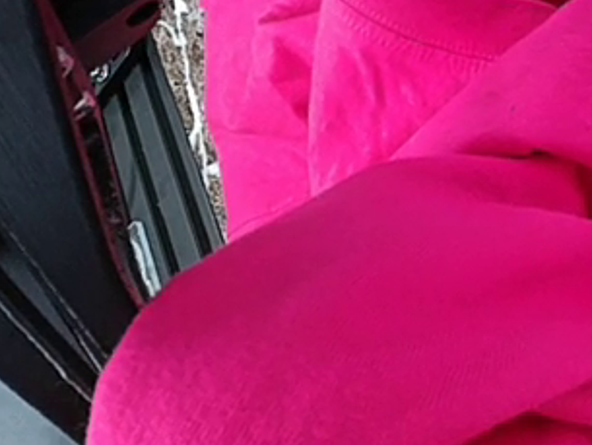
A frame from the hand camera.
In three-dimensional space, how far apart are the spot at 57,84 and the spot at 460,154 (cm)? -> 10 cm
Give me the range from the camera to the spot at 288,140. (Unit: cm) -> 29 cm
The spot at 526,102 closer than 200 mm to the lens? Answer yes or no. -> yes
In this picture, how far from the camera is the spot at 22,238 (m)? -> 0.08 m
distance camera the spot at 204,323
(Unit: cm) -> 8 cm
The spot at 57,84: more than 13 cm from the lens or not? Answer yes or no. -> no
